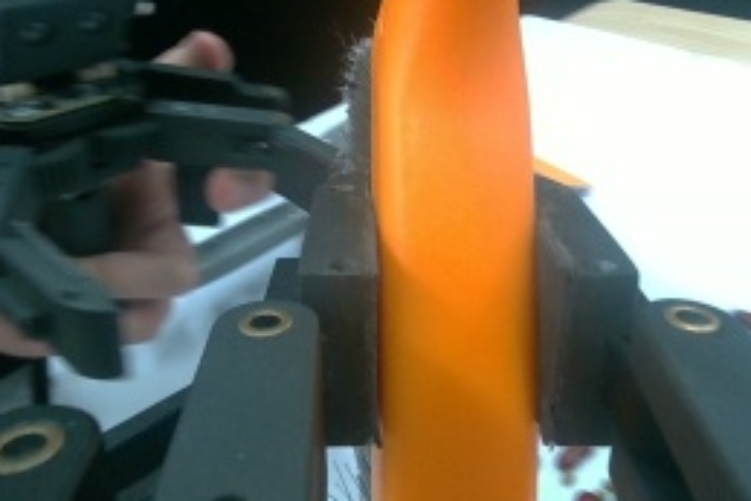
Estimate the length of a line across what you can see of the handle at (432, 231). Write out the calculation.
True size ~ 2.0 cm
Endpoints: (378, 231), (532, 231)
Size in pixels = 532 - 378 = 154 px
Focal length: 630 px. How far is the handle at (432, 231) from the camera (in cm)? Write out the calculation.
Depth = focal length * true size / size in pixels = 630 * 2.0 / 154 = 8.2 cm
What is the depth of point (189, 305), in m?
0.384
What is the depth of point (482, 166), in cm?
7.7
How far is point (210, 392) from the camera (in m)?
0.060
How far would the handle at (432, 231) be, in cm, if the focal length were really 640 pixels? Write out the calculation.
Depth = focal length * true size / size in pixels = 640 * 2.0 / 154 = 8.3 cm
